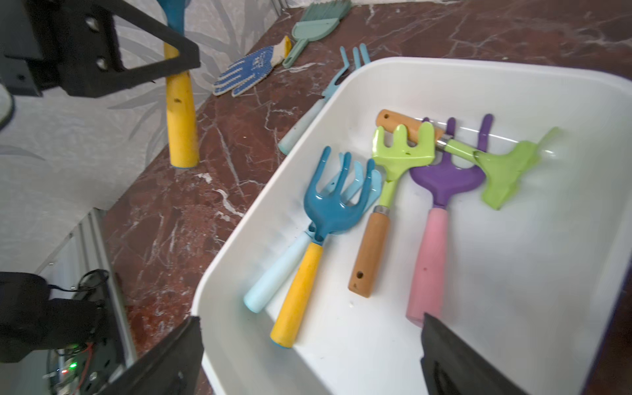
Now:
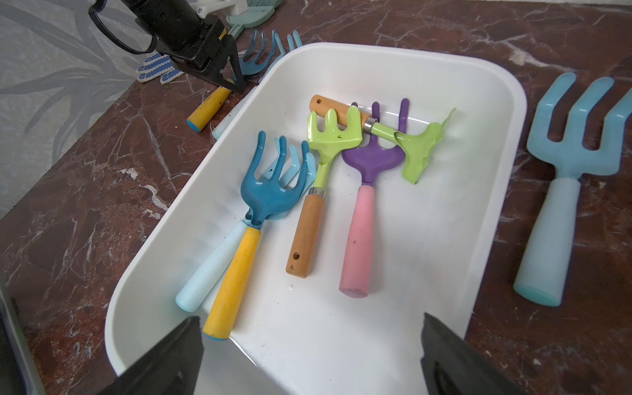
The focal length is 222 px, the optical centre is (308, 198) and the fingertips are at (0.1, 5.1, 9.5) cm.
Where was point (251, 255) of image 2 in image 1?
[314, 270]
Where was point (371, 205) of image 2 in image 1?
[443, 230]
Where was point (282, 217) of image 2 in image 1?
[345, 232]
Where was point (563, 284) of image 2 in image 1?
out of view
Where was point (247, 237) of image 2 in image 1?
[310, 253]
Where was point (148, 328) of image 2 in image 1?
[221, 322]
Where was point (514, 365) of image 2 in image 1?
out of view
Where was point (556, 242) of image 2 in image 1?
out of view
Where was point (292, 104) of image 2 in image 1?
[357, 118]
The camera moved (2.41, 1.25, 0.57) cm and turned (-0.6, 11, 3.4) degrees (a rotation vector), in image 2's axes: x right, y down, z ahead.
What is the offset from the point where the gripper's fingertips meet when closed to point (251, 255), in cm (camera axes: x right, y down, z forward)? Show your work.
In image 1: (314, 270)
Lens distortion: small
Corrected for the turn = (314, 270) rotated by (0.6, -11, -3.4) degrees = (275, 269)
Disparity in x = 275 - 251 = 24 px
Pixels from centre = 275 - 308 = -33 px
Depth = (focal length * move right - pixels from centre * move ahead) / disparity = (222 * 2.41 - (-33) * 0.57) / 24 = (535.02 - (-18.81)) / 24 = 553.83 / 24 = 23.1 cm
Right of the camera ≈ -5.9 cm
Down from the camera ≈ 5.5 cm
From the fingertips = (right, down, depth) - fingertips = (-5.9, 5.5, 23.1) - (0.1, 5.1, 9.5) = (-6.0, 0.4, 13.6) cm
Is that point where the fingertips would close? no
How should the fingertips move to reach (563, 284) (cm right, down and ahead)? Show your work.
In image 1: out of view, so can't triangulate
Depth by eye ≈ 16.3 cm
Right of the camera ≈ 18.8 cm
Down from the camera ≈ 5.8 cm
From the fingertips = (right, down, depth) - fingertips = (18.8, 5.8, 16.3) - (0.1, 5.1, 9.5) = (18.7, 0.7, 6.8) cm
Is that point where the fingertips would close? no
